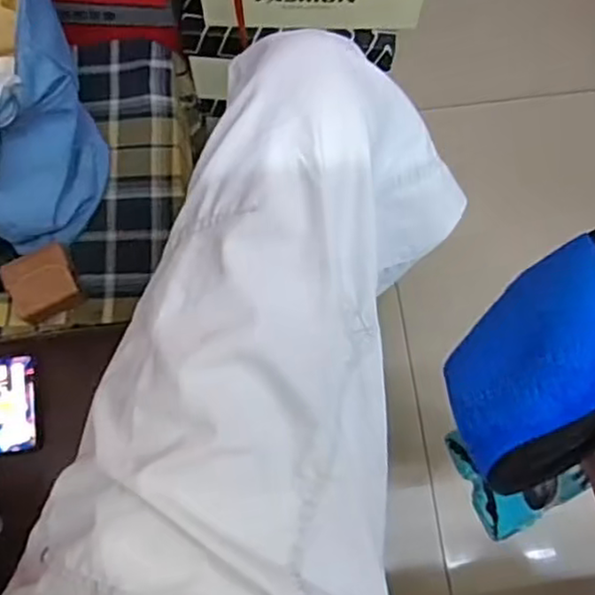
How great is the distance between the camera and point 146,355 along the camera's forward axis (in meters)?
0.394

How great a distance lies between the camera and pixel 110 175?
0.660 meters

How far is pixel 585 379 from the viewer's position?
0.411m

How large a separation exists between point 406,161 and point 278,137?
121 mm

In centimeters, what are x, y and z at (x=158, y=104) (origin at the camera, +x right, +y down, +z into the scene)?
(-13.9, -19.2, 67.7)

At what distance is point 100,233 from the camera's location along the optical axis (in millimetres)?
645

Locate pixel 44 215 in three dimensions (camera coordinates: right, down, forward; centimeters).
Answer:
(-21.4, -7.0, 58.0)

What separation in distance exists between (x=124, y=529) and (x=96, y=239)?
12.77 inches

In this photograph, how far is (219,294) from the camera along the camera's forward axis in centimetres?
38.5

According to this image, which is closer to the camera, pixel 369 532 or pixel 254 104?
pixel 254 104

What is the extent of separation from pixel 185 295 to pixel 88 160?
303mm

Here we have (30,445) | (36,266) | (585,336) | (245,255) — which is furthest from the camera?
(36,266)

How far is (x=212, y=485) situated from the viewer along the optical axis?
391 millimetres

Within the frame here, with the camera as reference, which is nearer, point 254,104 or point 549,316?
point 254,104

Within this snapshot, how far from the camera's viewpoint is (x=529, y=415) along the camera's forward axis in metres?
0.421

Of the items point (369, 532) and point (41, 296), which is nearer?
point (369, 532)

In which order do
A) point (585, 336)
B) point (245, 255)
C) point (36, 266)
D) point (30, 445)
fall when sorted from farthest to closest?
point (36, 266)
point (30, 445)
point (585, 336)
point (245, 255)

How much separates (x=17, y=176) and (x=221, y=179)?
0.247 m

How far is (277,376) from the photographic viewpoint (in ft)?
1.290

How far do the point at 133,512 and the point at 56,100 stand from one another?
12.86 inches

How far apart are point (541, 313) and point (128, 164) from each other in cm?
41.4

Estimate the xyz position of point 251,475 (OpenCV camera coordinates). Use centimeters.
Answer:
(-2.7, 10.1, 40.6)

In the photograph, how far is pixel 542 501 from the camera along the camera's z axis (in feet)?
1.720
